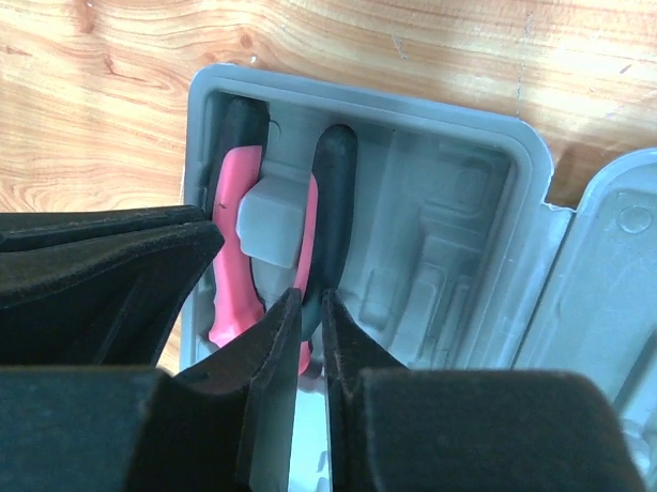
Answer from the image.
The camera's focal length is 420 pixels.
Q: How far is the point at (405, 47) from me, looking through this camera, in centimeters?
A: About 13.6 centimeters.
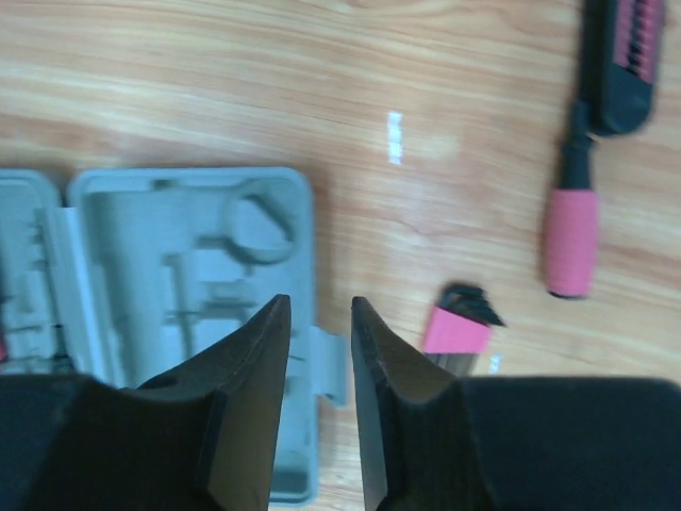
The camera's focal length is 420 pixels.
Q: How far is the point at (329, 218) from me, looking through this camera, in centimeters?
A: About 22.7 centimeters.
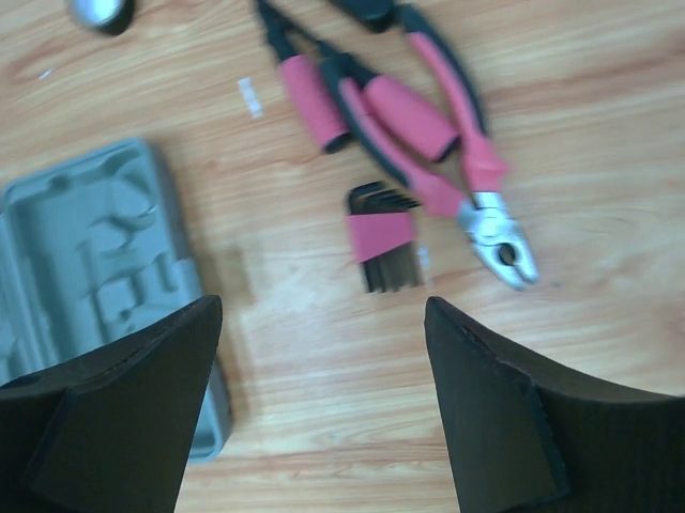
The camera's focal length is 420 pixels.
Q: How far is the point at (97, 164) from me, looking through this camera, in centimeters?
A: About 26.0 centimeters.
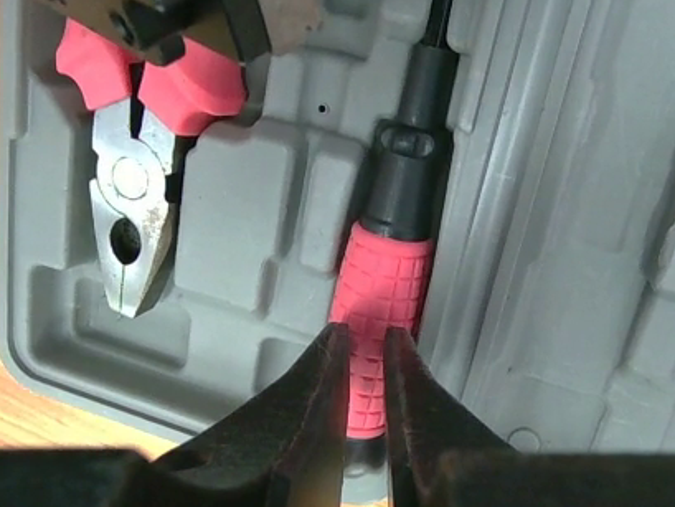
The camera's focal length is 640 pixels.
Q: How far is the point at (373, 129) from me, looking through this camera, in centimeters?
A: About 14.4 centimeters.
